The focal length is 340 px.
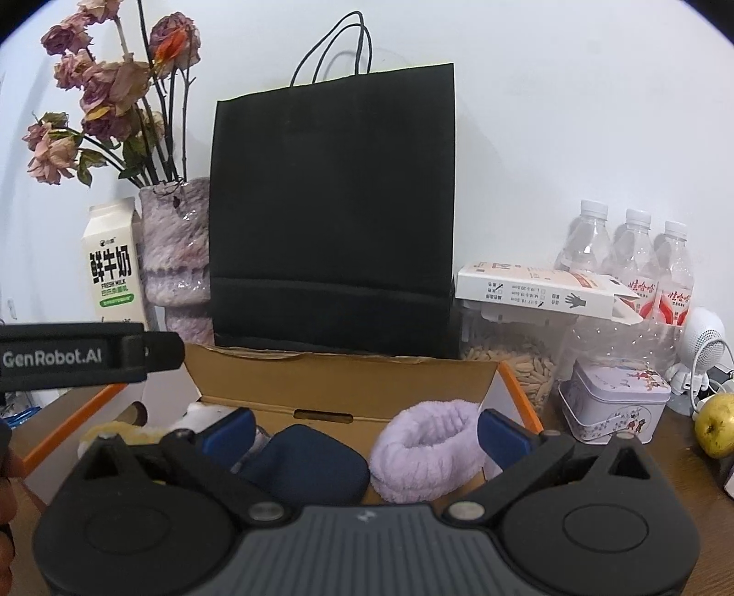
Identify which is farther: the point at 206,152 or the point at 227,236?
the point at 206,152

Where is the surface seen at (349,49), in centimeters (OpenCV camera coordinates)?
(-2.2, -34.7, 31.4)

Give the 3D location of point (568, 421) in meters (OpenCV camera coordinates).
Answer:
(0.206, 0.093, 0.298)

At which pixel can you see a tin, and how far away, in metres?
[614,403], 0.247 metres

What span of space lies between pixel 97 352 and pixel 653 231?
49.4 cm

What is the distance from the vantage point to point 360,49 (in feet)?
1.017

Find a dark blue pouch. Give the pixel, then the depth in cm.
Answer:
[303,463], 20.3 cm

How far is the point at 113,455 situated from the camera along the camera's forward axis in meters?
0.065

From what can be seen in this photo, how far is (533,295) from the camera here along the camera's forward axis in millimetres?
237

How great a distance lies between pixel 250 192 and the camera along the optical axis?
30.0 centimetres

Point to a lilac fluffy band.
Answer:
(426, 447)

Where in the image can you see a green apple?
(715,426)

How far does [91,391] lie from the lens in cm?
33.8

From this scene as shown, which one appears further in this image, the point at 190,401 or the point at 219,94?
the point at 219,94

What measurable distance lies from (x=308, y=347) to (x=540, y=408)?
24.2 cm

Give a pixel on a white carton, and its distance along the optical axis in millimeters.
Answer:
(541,289), 234 millimeters

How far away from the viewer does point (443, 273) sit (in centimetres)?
27.0

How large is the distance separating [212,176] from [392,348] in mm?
255

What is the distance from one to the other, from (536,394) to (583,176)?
0.825 feet

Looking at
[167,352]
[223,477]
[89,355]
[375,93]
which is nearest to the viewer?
[223,477]

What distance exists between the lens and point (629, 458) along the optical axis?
6.7cm

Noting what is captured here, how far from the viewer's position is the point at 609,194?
0.300 m
